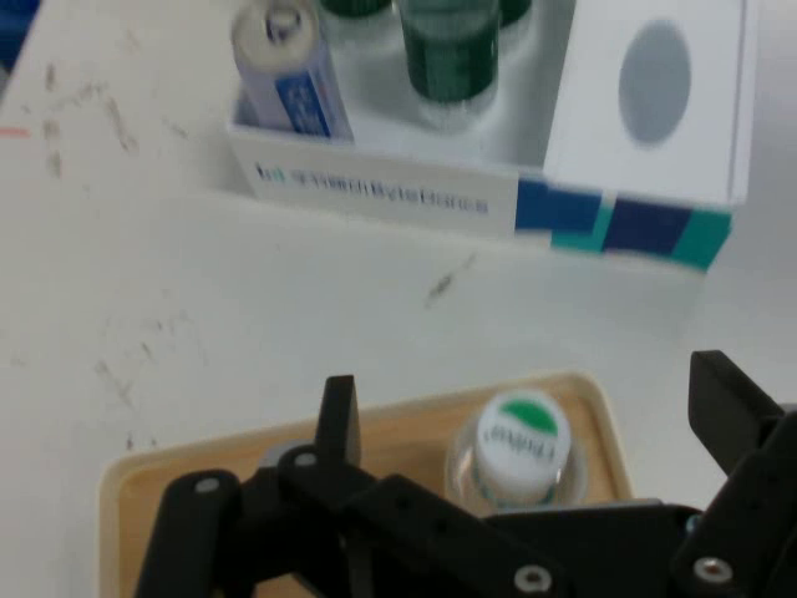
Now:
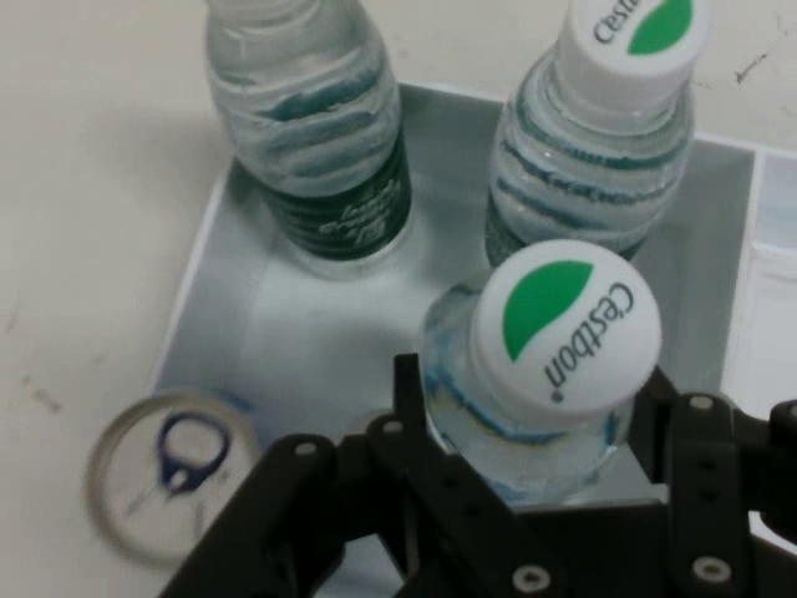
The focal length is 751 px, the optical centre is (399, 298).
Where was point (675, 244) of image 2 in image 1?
[569, 23]
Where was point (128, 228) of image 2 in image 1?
[226, 41]
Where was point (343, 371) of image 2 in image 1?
[363, 106]
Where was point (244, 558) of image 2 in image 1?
on the gripper
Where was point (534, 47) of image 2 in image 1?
out of view
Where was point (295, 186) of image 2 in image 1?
out of view
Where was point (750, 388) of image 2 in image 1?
[588, 41]
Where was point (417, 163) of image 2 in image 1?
out of view
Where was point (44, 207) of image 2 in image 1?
[173, 33]
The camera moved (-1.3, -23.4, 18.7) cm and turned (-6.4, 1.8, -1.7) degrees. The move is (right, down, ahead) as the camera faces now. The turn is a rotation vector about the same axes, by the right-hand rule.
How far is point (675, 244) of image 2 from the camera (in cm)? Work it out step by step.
Same point in image 1: (569, 23)
Lens distortion: small
With the camera's turn undone = (569, 23) rotated by (6.4, -1.8, 1.7) degrees = (562, -69)
Disparity in y = -69 - 244 = -313 px
Pixels from centre = -69 - 298 = -367 px
Depth = (focal length * move down - pixels from centre * move ahead) / disparity = (751 * (-23.4) - (-367) * 18.7) / (-313) = (-17573.4 - (-6862.9)) / (-313) = -10710.5 / (-313) = 34.2 cm
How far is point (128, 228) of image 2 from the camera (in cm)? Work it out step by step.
Same point in image 1: (226, 41)
Lens distortion: small
With the camera's turn undone = (226, 41) rotated by (6.4, -1.8, 1.7) degrees = (202, -65)
Disparity in y = -65 - 228 = -293 px
Pixels from centre = -65 - 298 = -363 px
Depth = (focal length * move down - pixels from centre * move ahead) / disparity = (751 * (-23.4) - (-363) * 18.7) / (-293) = (-17573.4 - (-6788.1)) / (-293) = -10785.3 / (-293) = 36.8 cm
